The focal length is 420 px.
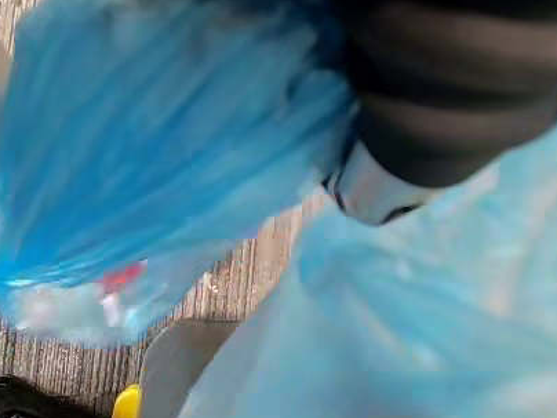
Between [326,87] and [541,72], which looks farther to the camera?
[326,87]

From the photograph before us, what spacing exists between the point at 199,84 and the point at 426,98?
0.038m

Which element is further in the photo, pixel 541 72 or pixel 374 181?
pixel 374 181

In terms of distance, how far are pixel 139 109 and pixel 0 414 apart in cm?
56.6

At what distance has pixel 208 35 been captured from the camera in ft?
0.231

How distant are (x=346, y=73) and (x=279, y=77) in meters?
0.012

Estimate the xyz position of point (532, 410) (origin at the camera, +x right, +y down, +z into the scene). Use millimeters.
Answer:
(90, 71, 150)

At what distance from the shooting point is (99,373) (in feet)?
1.875

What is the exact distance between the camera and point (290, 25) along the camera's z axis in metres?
0.069

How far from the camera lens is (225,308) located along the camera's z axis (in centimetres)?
60.8

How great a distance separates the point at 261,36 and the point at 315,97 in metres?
0.014

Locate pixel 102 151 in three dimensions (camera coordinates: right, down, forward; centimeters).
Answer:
(-3.5, -1.2, 8.3)

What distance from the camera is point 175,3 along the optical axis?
0.069m

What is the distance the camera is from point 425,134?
63mm

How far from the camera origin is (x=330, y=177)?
3.40 inches

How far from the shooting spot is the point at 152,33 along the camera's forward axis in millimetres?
72

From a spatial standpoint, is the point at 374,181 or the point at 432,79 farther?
the point at 374,181

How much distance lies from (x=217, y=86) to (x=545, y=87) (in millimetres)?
51

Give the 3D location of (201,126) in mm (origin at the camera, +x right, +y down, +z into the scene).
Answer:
(-14, -15, 75)

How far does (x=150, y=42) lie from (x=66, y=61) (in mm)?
20

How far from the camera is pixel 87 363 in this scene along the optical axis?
22.33 inches
